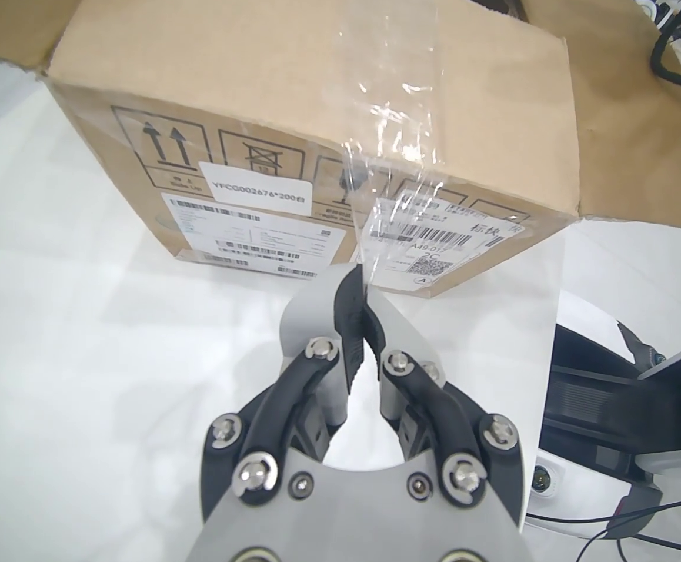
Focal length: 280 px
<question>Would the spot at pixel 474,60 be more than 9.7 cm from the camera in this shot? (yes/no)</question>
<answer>yes</answer>
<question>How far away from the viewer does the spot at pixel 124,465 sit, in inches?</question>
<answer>7.4 in</answer>
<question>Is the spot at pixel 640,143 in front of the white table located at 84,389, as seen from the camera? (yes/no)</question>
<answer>yes</answer>
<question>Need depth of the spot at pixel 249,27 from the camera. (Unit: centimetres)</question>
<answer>11.4 cm</answer>
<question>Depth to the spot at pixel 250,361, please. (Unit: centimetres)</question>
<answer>22.8 cm</answer>
